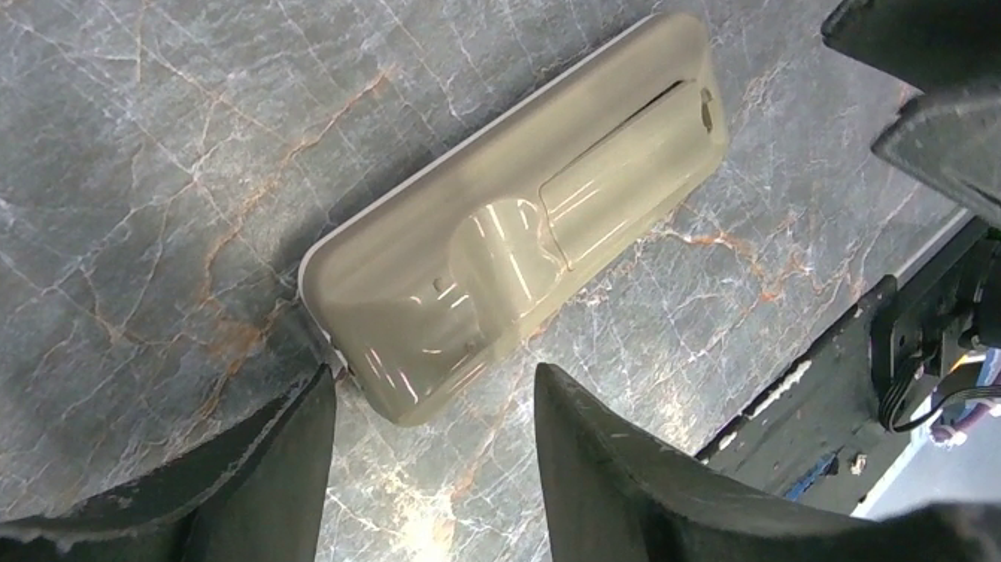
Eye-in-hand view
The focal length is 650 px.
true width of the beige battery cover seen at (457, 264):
4.5 cm
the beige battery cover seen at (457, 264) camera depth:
14.0 cm
